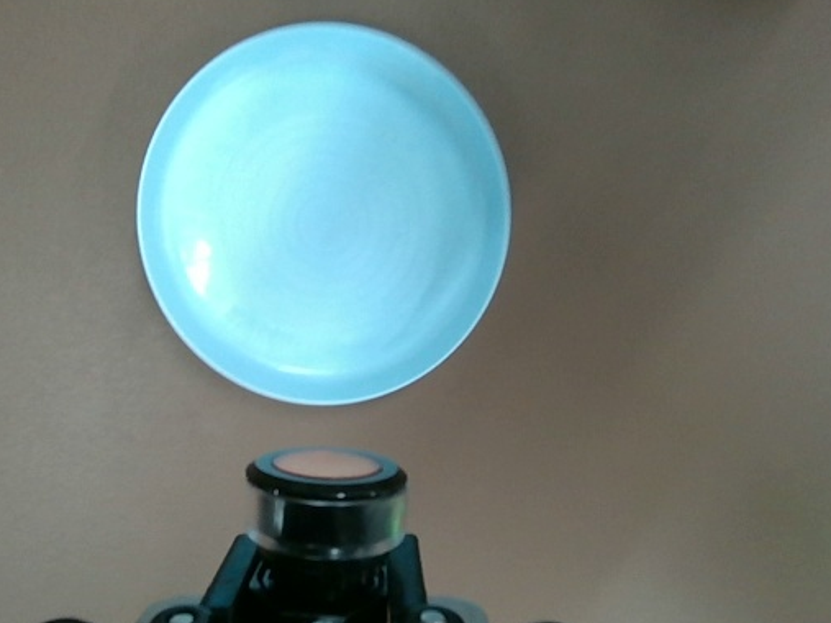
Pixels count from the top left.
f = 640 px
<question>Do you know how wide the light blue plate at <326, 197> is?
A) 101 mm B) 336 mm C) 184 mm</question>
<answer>C</answer>
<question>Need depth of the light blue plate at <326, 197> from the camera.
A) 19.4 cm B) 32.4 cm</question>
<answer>B</answer>
